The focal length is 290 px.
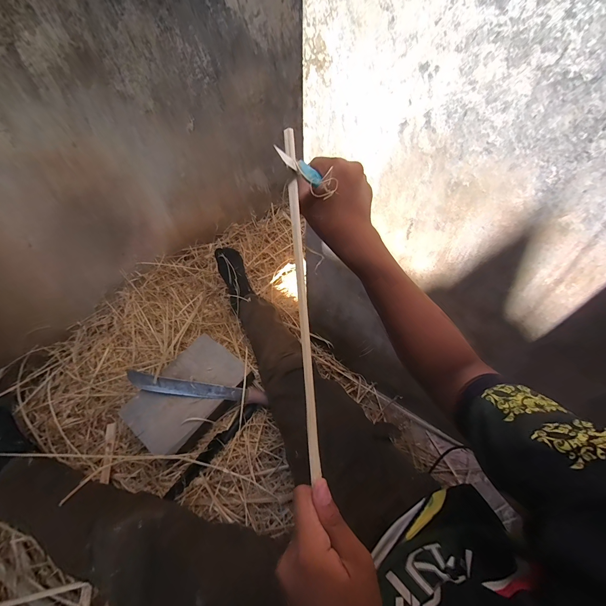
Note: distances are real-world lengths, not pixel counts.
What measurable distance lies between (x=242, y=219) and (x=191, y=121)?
42.0 cm

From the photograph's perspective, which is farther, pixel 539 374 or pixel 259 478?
pixel 259 478

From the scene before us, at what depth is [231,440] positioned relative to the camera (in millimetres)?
693

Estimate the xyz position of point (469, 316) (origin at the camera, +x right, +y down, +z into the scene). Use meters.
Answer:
(0.305, 0.025, 0.522)

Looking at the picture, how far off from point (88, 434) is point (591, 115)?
1085mm

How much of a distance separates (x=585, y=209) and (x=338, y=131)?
13.16 inches

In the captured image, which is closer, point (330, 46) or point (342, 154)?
point (330, 46)

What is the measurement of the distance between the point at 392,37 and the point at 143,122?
2.418ft

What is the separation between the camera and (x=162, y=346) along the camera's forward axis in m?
0.84

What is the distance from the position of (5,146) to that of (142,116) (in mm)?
318

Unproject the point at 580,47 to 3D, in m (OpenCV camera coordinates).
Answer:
(0.250, -0.230, 0.257)

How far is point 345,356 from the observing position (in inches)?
34.18

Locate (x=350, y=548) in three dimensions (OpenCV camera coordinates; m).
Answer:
(0.039, 0.202, 0.235)

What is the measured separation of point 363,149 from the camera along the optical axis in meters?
0.44

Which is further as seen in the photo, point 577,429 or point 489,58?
point 489,58

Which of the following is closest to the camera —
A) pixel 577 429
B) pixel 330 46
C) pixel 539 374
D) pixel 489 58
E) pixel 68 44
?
pixel 577 429

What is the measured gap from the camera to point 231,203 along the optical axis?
3.886 ft

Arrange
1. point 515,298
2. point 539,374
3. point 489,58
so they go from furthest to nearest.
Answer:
point 539,374, point 515,298, point 489,58

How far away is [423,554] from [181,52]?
116.7 cm

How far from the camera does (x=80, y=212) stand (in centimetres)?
78.5

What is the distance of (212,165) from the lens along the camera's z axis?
104.2cm

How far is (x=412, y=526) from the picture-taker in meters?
0.35

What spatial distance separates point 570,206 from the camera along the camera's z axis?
33.3 centimetres
